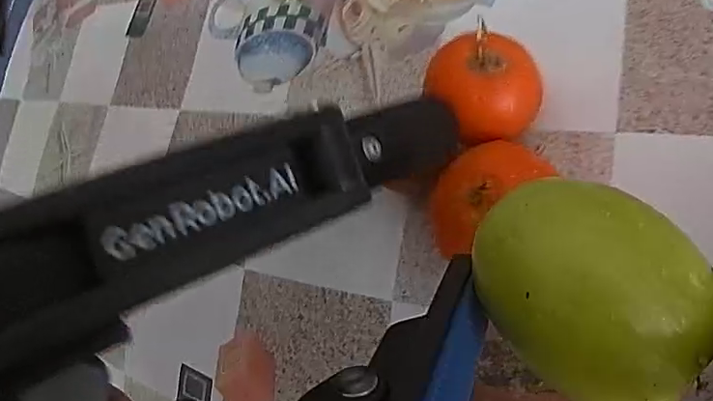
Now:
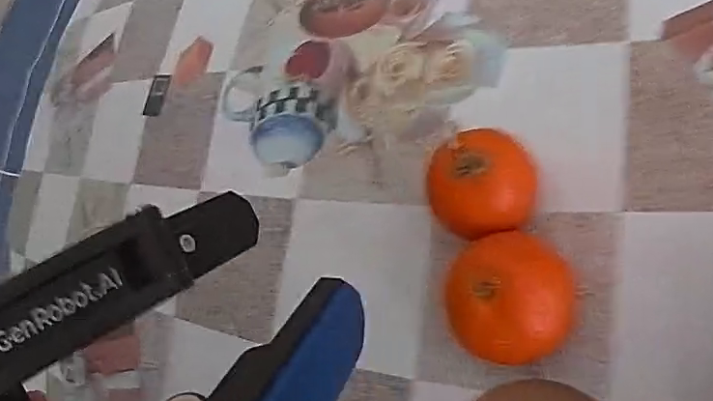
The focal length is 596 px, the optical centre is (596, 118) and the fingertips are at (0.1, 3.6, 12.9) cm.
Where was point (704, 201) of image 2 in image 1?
[702, 125]
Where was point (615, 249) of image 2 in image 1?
[608, 169]
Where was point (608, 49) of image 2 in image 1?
out of view
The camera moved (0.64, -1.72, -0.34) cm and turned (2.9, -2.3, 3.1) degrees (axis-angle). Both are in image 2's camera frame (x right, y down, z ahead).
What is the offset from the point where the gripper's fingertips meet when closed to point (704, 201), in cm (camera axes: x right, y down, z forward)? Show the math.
In image 1: (702, 125)
Lens distortion: small
With the camera's turn undone = (702, 125) rotated by (-2.9, 2.3, -3.1) degrees = (728, 149)
Shift in y = 149 − 201 = -52 px
Pixels from centre = 149 − 118 = 31 px
Depth = (focal length × move down − pixels from centre × move ahead) / shift = (596 × (-1.72) − 31 × (-0.34)) / (-52) = (-1025.12 − (-10.54)) / (-52) = -1014.58 / (-52) = 19.5 cm
Right of the camera = (x − centre x) × depth / focal length = (704 − 596) × 19.5 / 596 = 3.5 cm
Down from the camera = (y − centre y) × depth / focal length = (201 − 118) × 19.5 / 596 = 2.7 cm
Offset = (right, down, depth) − fingertips = (3.5, 2.7, 19.5) − (0.1, 3.6, 12.9) = (3.4, -0.9, 6.6) cm
Between the fingers? no
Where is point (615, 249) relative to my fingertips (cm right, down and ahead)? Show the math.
In image 1: (608, 169)
Lens distortion: small
With the camera's turn undone = (608, 169) rotated by (-2.9, 2.3, -3.1) degrees = (636, 198)
Shift in y = 198 − 249 = -51 px
Pixels from centre = 198 − 118 = 80 px
Depth = (focal length × move down − pixels from centre × move ahead) / shift = (596 × (-1.72) − 80 × (-0.34)) / (-51) = (-1025.12 − (-27.2)) / (-51) = -997.92 / (-51) = 19.6 cm
Right of the camera = (x − centre x) × depth / focal length = (615 − 596) × 19.6 / 596 = 0.6 cm
Down from the camera = (y − centre y) × depth / focal length = (249 − 118) × 19.6 / 596 = 4.3 cm
Offset = (right, down, depth) − fingertips = (0.6, 4.3, 19.6) − (0.1, 3.6, 12.9) = (0.5, 0.7, 6.7) cm
Between the fingers? no
